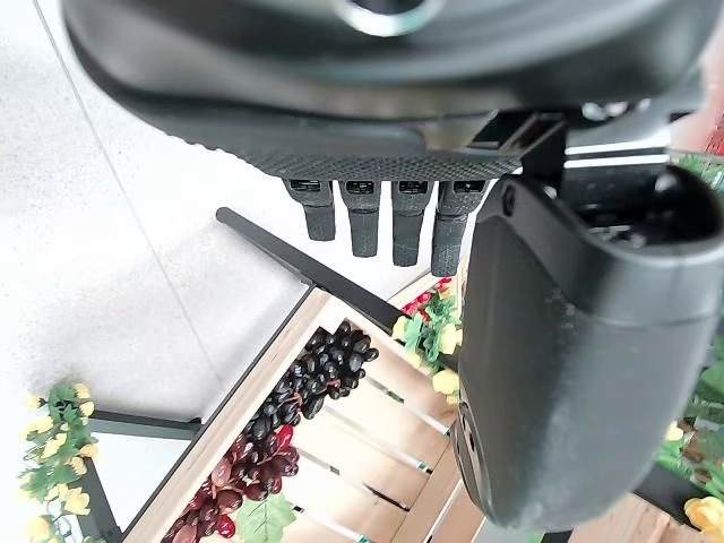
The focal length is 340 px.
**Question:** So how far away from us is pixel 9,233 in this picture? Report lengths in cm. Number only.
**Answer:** 43.8

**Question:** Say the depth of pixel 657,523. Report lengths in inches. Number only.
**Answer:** 9.5

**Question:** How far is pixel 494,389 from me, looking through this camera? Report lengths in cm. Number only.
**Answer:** 6.8

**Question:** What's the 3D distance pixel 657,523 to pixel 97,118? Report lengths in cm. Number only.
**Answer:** 72.6

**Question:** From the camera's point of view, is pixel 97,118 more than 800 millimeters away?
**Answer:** no

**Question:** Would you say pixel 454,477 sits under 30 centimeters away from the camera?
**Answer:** no

